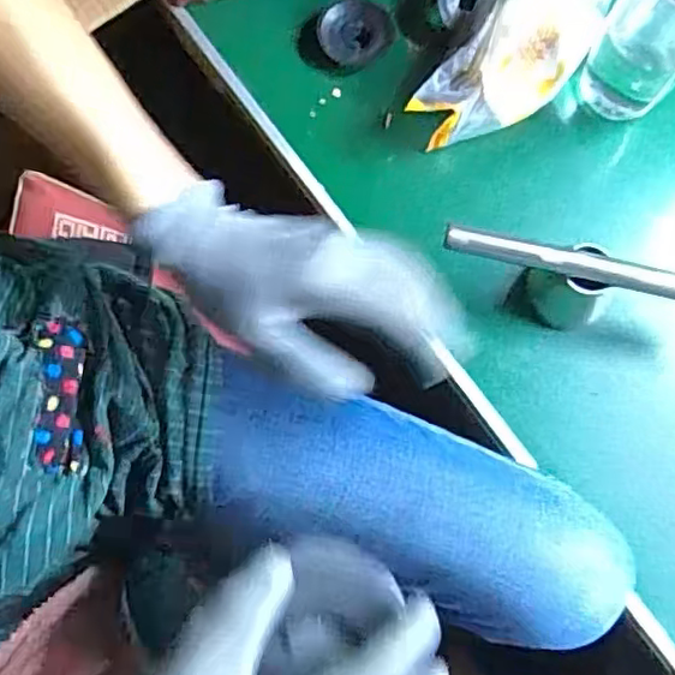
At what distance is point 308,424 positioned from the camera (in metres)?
0.451

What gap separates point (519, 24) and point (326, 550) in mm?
422

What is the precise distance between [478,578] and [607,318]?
23.4 centimetres

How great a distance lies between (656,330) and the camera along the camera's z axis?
1.807ft

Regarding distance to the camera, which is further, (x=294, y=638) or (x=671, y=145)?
(x=671, y=145)

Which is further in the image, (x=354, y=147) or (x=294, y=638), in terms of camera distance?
(x=354, y=147)

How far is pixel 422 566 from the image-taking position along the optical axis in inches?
16.55

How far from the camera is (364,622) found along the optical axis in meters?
0.331

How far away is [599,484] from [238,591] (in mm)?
330

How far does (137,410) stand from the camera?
443 millimetres

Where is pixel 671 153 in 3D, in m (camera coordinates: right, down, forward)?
(0.269, -0.148, 0.596)

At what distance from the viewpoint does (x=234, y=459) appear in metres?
0.448

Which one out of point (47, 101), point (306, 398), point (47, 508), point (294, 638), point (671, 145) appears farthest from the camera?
point (671, 145)

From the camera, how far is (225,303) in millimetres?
390

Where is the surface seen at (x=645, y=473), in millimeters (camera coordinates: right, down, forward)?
(225, 100, 536)

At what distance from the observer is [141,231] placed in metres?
0.390

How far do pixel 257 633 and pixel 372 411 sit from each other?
0.620 feet

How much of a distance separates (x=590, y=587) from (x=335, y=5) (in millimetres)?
469

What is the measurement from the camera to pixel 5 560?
0.393 m

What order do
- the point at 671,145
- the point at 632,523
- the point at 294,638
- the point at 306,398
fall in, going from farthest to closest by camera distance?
the point at 671,145 > the point at 632,523 > the point at 306,398 > the point at 294,638

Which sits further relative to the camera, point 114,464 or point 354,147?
point 354,147

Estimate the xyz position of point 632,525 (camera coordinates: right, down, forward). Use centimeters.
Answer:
(21.2, 13.5, 52.5)

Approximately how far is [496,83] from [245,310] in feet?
0.972
